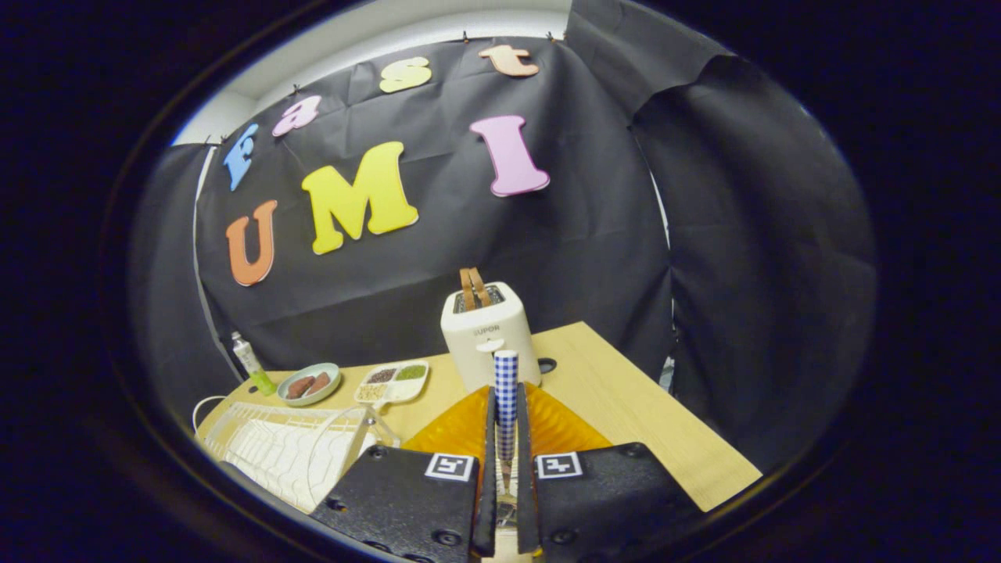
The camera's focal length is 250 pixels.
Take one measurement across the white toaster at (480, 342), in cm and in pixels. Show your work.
Real size ≈ 11.2 cm
Endpoints: (449, 350), (529, 330)
Apparent size = sqrt((529 - 449)^2 + (350 - 330)^2) = 82 px
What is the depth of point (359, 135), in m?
0.522
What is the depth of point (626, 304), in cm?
67.5
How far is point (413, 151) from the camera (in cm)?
56.8
